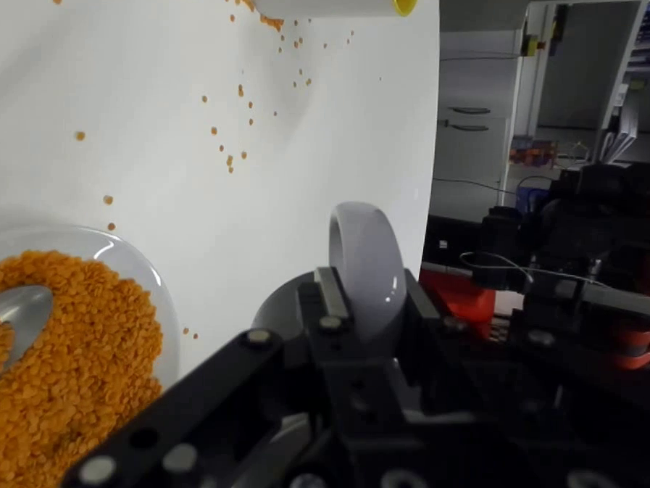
Operator: Of the plate at pixel [169, 328] and the mug at pixel [372, 252], which is a longer way from the camera?
Robot: The plate.
Operator: Depth of the surface at [630, 53] from the viewer? A rough figure will do.
Robot: Approximately 2.2 m.
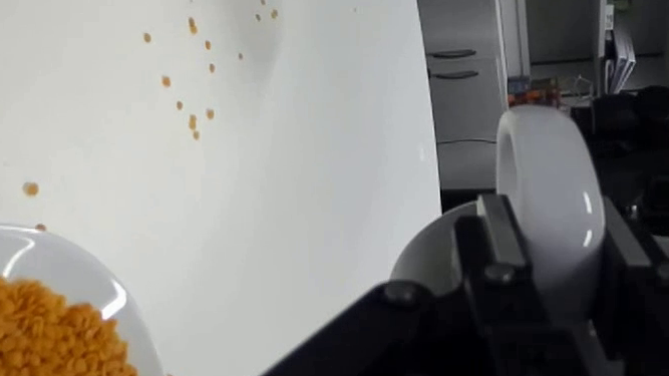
Operator: Of the white handle at pixel [555, 188] and the surface at [45, 288], which is a longer way from the camera?
Robot: The surface at [45, 288].
Operator: Depth of the plate at pixel [64, 274] from the viewer? A rough figure will do.
Robot: Approximately 0.2 m.
